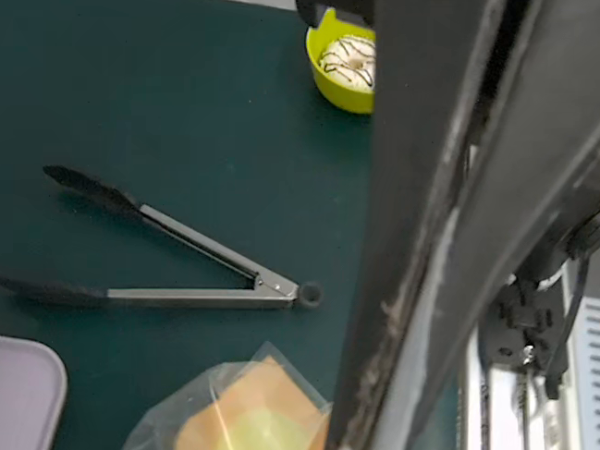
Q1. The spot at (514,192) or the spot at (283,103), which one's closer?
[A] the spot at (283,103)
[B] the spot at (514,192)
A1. B

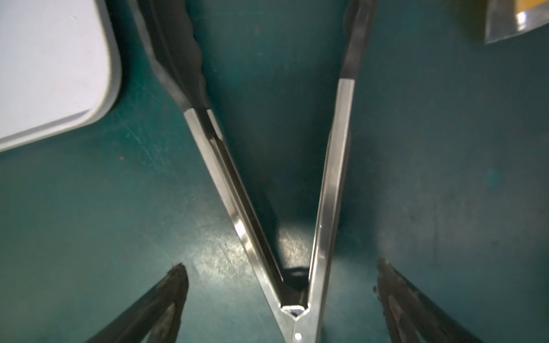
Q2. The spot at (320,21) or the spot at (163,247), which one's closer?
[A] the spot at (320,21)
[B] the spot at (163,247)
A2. A

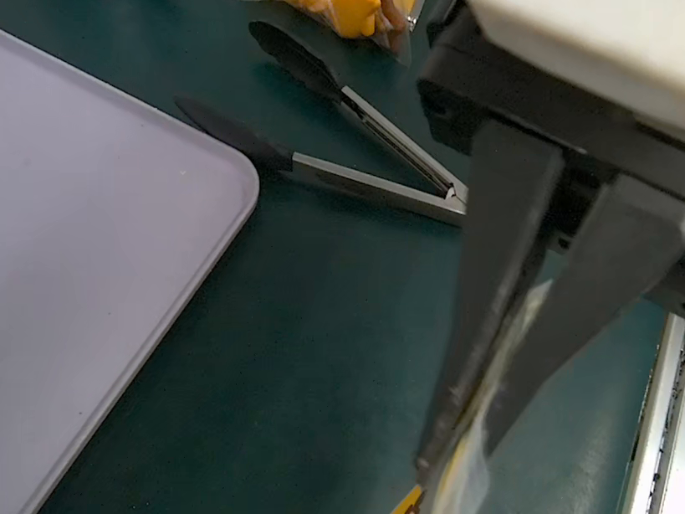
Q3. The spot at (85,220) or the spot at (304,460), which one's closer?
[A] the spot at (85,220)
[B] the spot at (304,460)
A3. B

